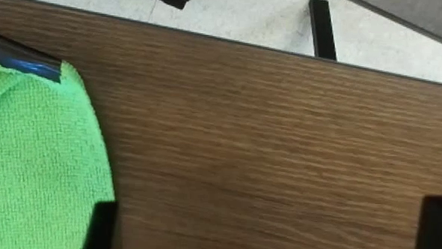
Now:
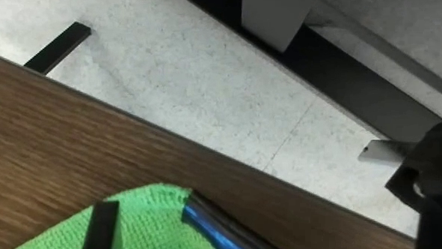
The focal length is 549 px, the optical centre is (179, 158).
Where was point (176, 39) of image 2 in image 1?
out of view
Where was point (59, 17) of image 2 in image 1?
out of view
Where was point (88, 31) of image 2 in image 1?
out of view
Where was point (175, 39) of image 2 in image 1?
out of view
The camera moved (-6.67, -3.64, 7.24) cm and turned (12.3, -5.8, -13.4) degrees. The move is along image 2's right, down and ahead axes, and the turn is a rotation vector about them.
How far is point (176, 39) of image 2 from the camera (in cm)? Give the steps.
Match in image 1: out of view, so can't triangulate
Depth: about 93.9 cm
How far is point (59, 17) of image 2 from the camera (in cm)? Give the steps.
Match in image 1: out of view, so can't triangulate
Depth: about 97.1 cm
